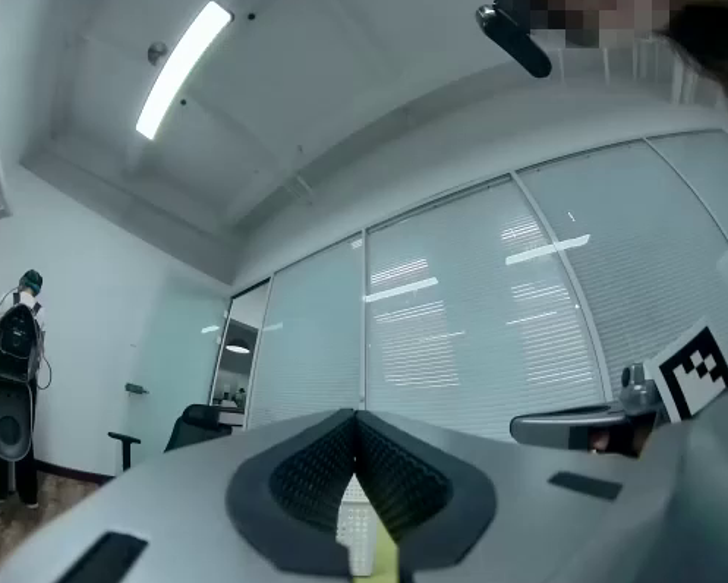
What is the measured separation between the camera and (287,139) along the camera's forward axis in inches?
78.58

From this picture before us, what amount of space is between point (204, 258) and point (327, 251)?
5.815 feet

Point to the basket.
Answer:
(356,520)

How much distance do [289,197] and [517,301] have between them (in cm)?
272.1

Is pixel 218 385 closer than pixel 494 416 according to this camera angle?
No

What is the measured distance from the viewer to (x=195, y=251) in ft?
7.530

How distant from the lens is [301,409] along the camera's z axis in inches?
49.58

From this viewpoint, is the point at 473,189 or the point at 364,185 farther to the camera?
the point at 364,185

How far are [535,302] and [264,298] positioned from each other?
2.499 metres

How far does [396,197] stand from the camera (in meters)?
1.664

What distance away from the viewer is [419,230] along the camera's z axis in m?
1.414

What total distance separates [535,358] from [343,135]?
2.370 m

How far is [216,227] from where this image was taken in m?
2.634

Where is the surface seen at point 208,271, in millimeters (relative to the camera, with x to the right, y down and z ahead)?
(-1929, -270, 2396)

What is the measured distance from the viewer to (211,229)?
256.2 cm

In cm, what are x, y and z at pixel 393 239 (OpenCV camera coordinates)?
(20.2, -35.8, 149.7)

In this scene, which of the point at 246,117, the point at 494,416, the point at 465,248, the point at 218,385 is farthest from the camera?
the point at 218,385

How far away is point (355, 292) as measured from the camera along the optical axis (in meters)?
1.457
